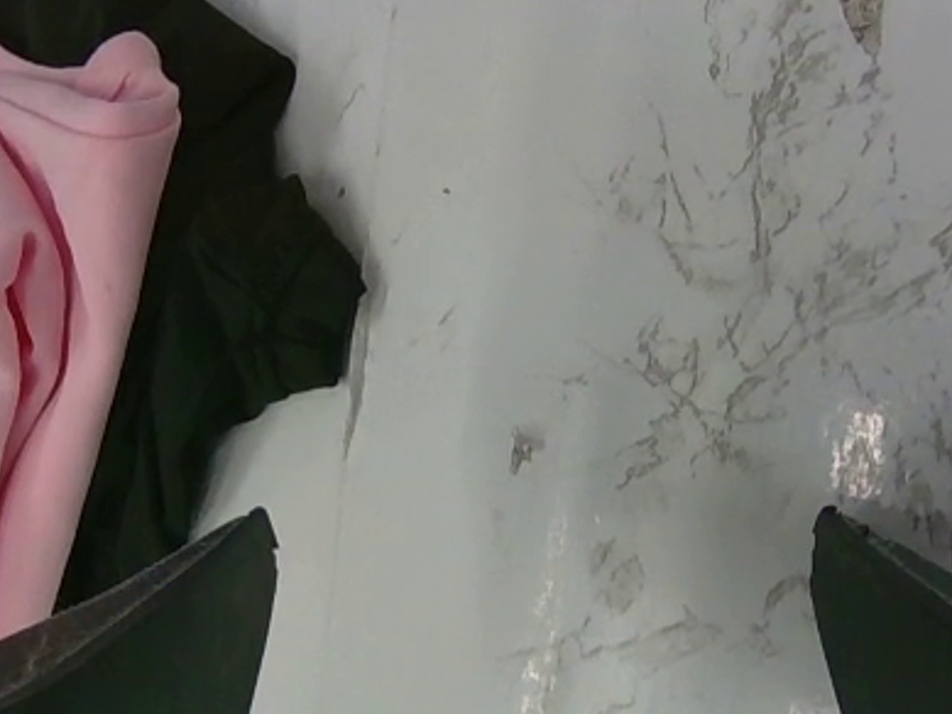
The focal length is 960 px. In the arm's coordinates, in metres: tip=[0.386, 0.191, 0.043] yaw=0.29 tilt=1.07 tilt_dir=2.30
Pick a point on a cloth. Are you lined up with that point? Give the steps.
Cloth: pixel (253, 289)
Where the gripper would land, going straight down: (653, 529)
Gap right in the picture ≈ -0.099 m
Gap up in the picture ≈ 0.053 m
Picture right, in the arm's axes = (cos(yaw), sin(yaw)) = (cos(0.29), sin(0.29)) = (0.958, 0.286)
Picture up, in the arm's axes = (-sin(yaw), cos(yaw)) = (-0.286, 0.958)
Move = gap right × picture right + gap up × picture up = -0.099 × (0.958, 0.286) + 0.053 × (-0.286, 0.958) = (-0.110, 0.022) m
Target = tip + move = (0.386, 0.191) + (-0.110, 0.022) = (0.276, 0.213) m
Distance to move = √((-0.110)² + 0.022²) = 0.112 m
Lined up (within 0.02 m)? 0.112 ≥ 0.02, so no
